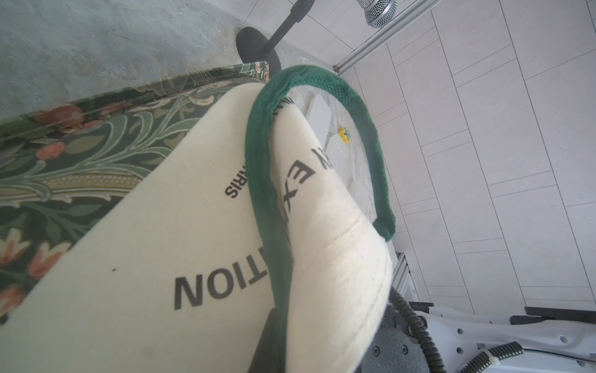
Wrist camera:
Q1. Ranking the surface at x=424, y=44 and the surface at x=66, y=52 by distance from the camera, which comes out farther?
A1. surface at x=424, y=44

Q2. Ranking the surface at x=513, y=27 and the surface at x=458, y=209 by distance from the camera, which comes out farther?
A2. surface at x=458, y=209

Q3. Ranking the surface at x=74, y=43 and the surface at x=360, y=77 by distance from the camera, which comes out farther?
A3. surface at x=360, y=77

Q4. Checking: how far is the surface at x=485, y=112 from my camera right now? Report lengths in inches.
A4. 24.1

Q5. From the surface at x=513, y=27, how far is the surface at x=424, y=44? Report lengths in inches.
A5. 7.8

